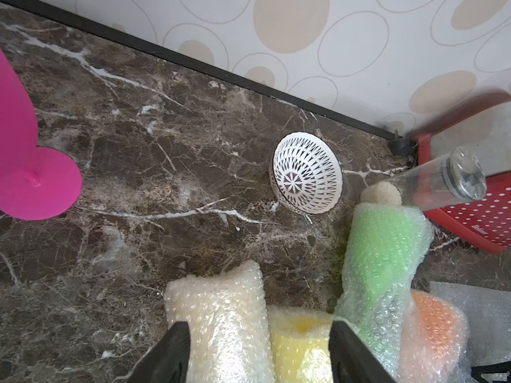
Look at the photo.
### To keep the bubble wrap tube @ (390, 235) in the shot while discarding one half, right or left, which half goes?
left

### If a rail moved the gripper sideways until it reached the bubble wrap tube, would it carry the gripper right or left in the camera image?
right

